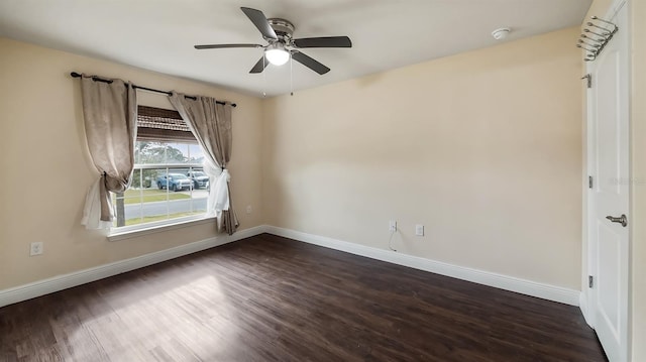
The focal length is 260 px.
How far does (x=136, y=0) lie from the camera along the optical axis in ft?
5.94

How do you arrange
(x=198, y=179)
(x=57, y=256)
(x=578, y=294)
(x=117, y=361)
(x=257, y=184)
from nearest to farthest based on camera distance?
1. (x=117, y=361)
2. (x=578, y=294)
3. (x=57, y=256)
4. (x=198, y=179)
5. (x=257, y=184)

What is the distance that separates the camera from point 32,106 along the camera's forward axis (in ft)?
8.04

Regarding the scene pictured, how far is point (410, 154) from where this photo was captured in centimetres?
307

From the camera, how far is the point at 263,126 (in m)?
4.59

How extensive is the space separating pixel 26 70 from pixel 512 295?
493 centimetres

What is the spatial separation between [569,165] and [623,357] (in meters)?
1.45

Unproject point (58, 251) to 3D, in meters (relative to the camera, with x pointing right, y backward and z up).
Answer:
(-2.65, -2.62, -0.71)

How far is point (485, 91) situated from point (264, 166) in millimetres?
3373

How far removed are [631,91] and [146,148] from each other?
13.8 ft

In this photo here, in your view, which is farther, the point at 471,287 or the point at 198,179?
the point at 198,179

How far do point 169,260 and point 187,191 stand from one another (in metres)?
0.96

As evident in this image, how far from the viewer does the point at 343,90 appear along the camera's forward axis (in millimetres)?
3588

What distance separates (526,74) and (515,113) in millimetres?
350

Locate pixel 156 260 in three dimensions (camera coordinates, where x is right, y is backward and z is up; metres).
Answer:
(-2.10, -3.31, -1.01)

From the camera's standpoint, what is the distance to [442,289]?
8.39 feet

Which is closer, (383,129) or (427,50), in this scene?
(427,50)

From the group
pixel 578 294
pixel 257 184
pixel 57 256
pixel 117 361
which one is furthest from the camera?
pixel 257 184

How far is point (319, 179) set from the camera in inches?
155

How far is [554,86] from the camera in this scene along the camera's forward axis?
88.6 inches

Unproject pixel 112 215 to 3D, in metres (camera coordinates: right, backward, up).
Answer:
(-2.27, -2.83, -0.37)

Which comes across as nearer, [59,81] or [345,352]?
[345,352]

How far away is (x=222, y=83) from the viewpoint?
3.65m
